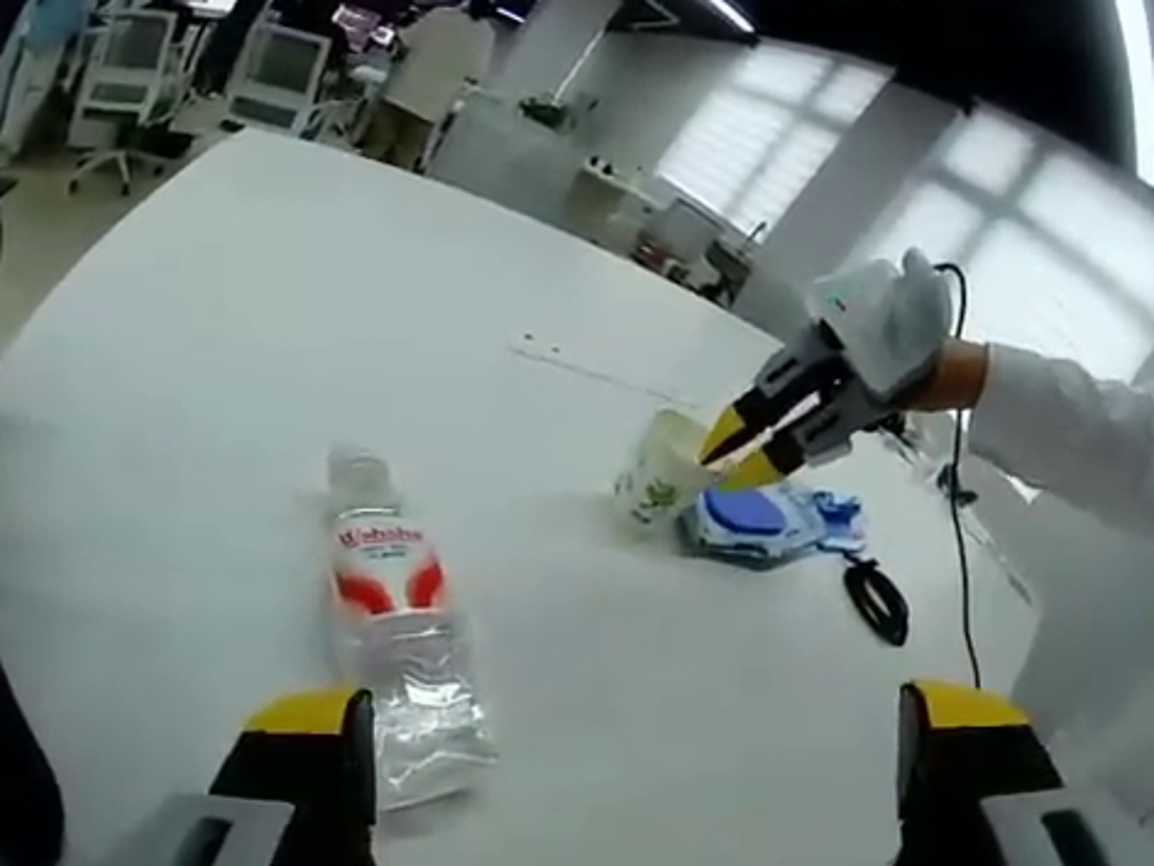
**Question:** How long is the white paper cup please?
(a) 1.7 inches
(b) 3.6 inches
(c) 7.5 inches
(d) 0.8 inches
**Answer:** (b) 3.6 inches

**Question:** Ranking the bottle and the white paper cup by distance from the camera, which comes out farther?
(a) the white paper cup
(b) the bottle
**Answer:** (a) the white paper cup

**Question:** Would you mind estimating how wide the white paper cup is?
(a) 16.0 inches
(b) 4.1 inches
(c) 8.1 inches
(d) 2.1 inches
**Answer:** (d) 2.1 inches

